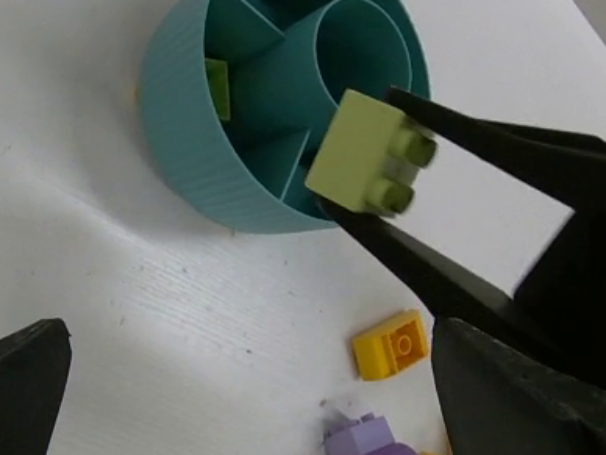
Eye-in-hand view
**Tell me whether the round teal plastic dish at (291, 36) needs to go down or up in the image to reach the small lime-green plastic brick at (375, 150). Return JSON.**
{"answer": "down"}

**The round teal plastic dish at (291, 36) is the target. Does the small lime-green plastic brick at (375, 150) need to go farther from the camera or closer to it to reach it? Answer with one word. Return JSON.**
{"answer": "farther"}

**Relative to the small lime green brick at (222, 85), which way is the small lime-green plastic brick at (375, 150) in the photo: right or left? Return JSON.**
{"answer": "right"}

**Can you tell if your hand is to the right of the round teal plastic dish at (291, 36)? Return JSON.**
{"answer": false}

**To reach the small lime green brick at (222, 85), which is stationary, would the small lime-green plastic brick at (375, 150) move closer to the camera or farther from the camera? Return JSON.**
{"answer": "farther"}

